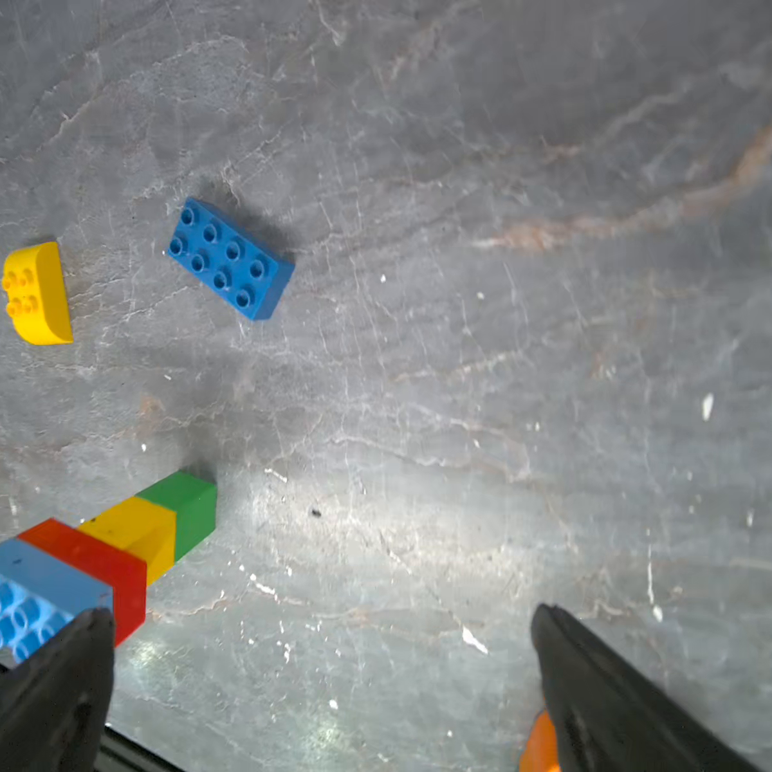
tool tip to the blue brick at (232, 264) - 177 mm
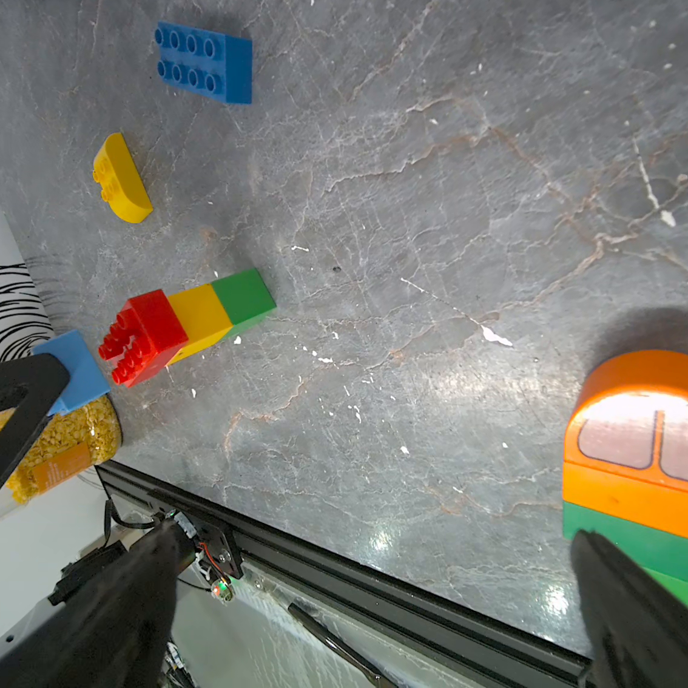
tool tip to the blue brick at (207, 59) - 256 mm
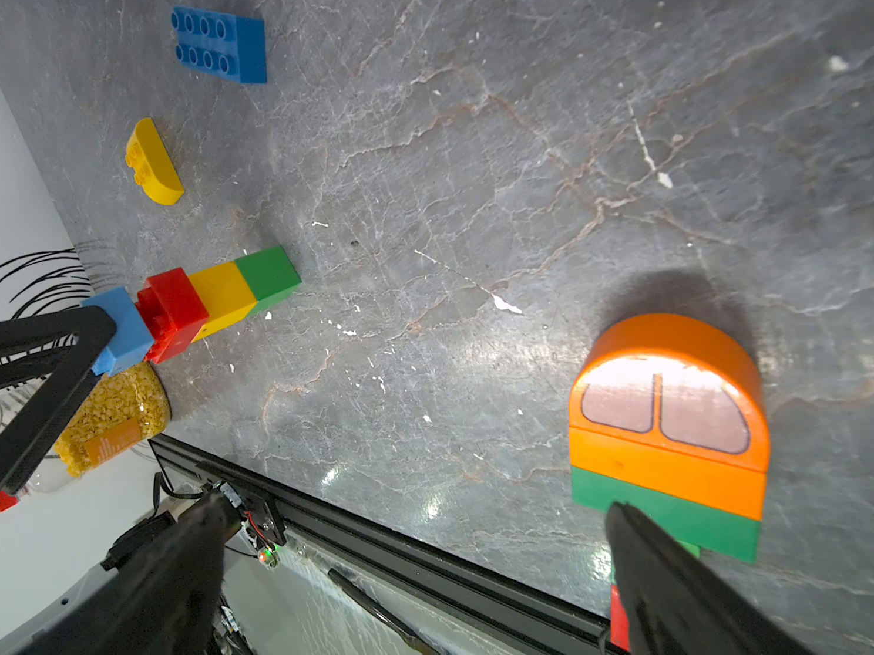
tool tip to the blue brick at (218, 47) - 264 mm
